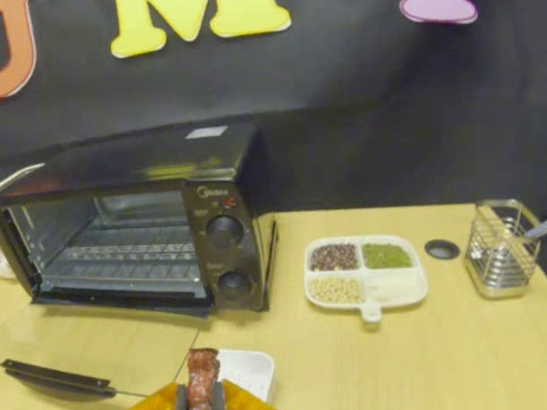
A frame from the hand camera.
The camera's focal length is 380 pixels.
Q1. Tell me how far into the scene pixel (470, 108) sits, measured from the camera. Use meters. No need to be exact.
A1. It's roughly 0.67 meters from the lens.

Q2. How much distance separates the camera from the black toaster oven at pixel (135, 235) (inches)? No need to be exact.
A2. It's about 22 inches away.

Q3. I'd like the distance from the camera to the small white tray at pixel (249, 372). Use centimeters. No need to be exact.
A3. It's 31 centimeters away.

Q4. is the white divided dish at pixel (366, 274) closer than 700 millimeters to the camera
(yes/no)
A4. yes

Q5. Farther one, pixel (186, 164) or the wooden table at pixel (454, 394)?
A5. It would be pixel (186, 164).

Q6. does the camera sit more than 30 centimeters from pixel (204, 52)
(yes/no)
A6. yes

